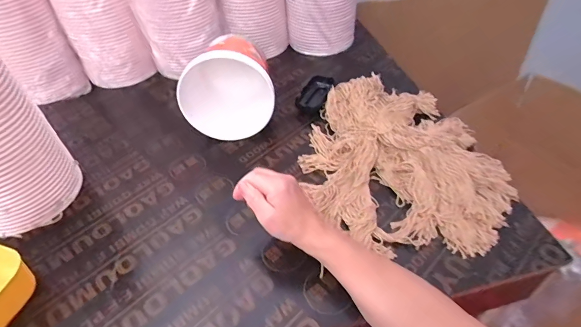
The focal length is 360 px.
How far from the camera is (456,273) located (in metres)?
0.463

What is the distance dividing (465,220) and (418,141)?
138mm

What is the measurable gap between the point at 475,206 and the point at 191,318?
0.409 meters

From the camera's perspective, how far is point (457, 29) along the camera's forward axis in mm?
822

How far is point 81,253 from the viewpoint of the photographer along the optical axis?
1.704 feet

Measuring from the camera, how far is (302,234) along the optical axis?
0.432 m

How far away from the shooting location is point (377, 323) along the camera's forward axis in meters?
0.404

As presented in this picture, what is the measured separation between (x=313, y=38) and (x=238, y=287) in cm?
61.5

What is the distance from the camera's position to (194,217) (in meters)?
0.555

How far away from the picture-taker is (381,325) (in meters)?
0.401

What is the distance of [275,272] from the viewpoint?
485 millimetres

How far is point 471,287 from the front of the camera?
0.450 meters

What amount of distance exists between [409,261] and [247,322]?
22.7 centimetres

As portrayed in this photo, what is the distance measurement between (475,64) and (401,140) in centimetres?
55.3

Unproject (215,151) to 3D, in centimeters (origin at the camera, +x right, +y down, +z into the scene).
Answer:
(-13.8, -2.1, 65.7)

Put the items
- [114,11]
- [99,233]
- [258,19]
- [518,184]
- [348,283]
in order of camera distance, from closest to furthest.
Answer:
[348,283] → [99,233] → [114,11] → [258,19] → [518,184]

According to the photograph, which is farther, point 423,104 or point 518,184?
point 518,184

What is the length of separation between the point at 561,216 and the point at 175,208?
3.814 feet

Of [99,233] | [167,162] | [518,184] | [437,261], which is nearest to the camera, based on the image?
[437,261]

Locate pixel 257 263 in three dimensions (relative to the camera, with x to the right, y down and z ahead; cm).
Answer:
(-4.5, 13.6, 49.1)

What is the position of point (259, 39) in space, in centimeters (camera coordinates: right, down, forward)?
(-7.2, -29.1, 84.2)

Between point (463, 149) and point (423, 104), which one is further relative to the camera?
point (423, 104)

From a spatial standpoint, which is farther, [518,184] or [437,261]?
[518,184]
